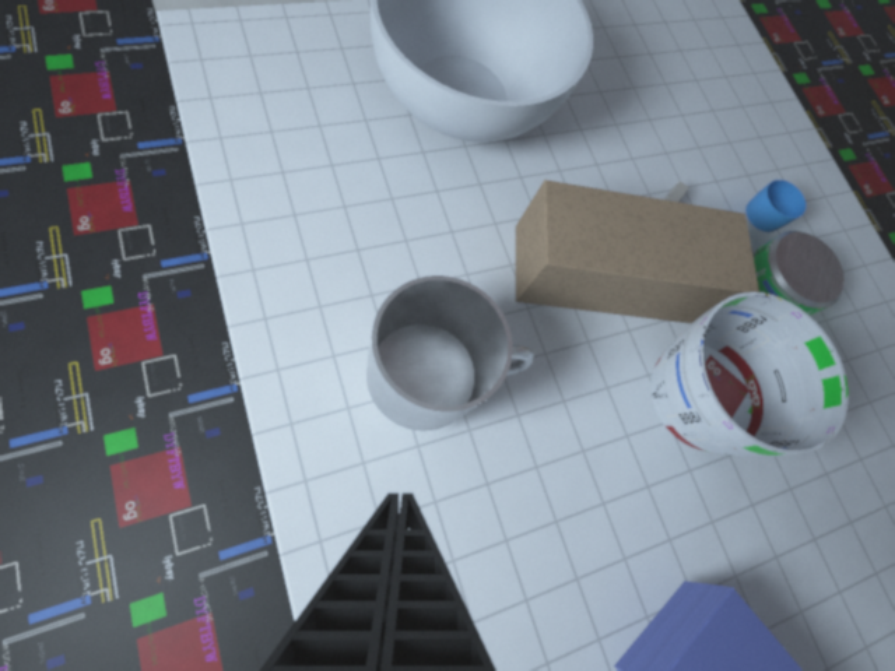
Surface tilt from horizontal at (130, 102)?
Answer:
Approximately 0 deg.
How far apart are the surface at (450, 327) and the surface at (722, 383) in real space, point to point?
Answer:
Approximately 263 mm.
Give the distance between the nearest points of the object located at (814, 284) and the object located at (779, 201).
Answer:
Approximately 13 mm.
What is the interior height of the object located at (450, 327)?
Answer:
Approximately 84 mm.
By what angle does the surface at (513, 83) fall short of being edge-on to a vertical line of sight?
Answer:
Approximately 50 deg.
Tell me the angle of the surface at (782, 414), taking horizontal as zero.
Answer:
Approximately 79 deg.
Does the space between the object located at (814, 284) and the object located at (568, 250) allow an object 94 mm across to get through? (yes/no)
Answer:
No.
